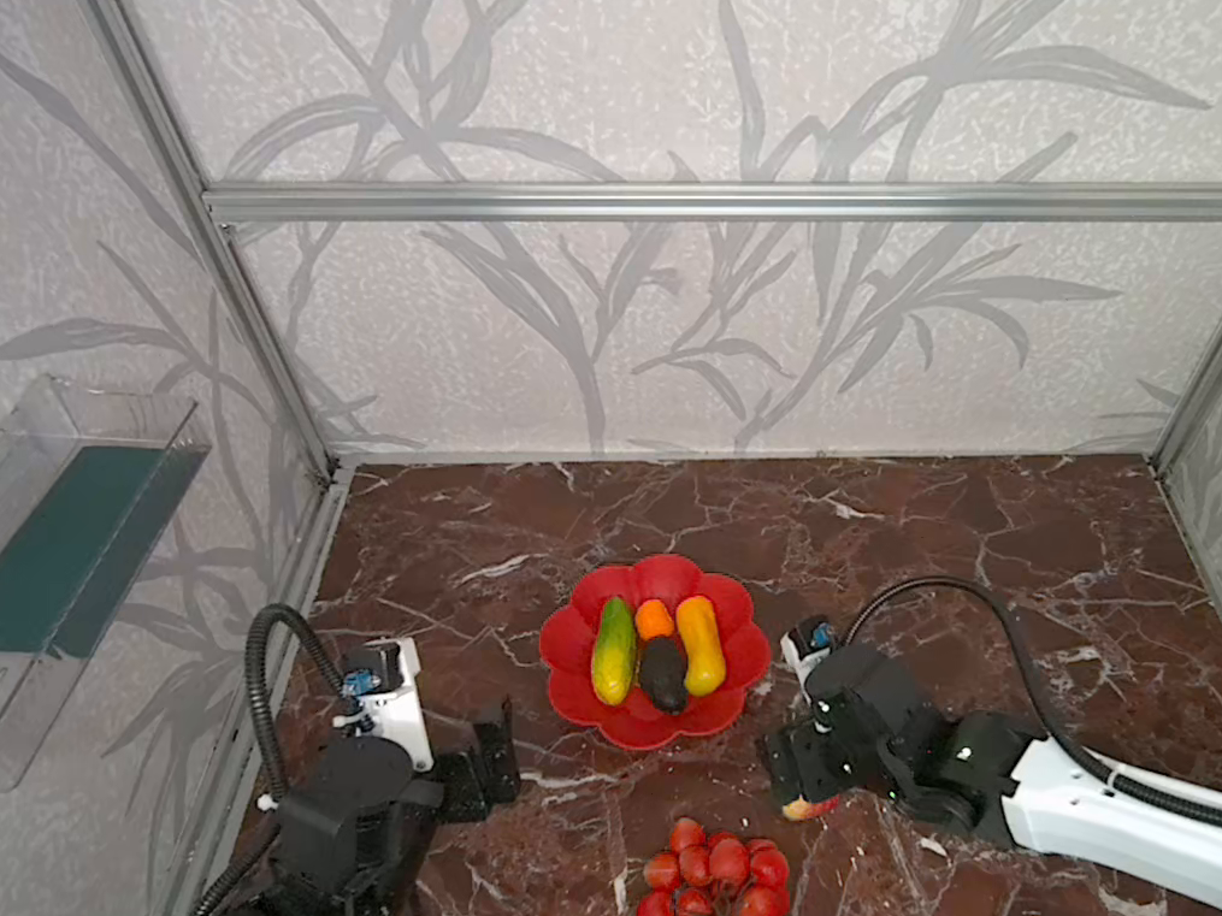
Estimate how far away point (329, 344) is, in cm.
112.7
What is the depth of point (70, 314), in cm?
79.7
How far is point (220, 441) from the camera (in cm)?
104.3
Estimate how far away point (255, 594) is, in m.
1.122
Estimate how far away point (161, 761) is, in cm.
93.1
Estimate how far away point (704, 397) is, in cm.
120.7
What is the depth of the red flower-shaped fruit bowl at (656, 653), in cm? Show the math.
True span: about 23.7 cm
Endpoints: (564, 607), (747, 699)
Span in pixels = sqrt((747 - 564)^2 + (699 - 607)^2) = 205 px
Focal length: about 890 px
Distance from the camera = focal length * true span / span in pixels = 890 * 23.7 / 205 = 102.9 cm
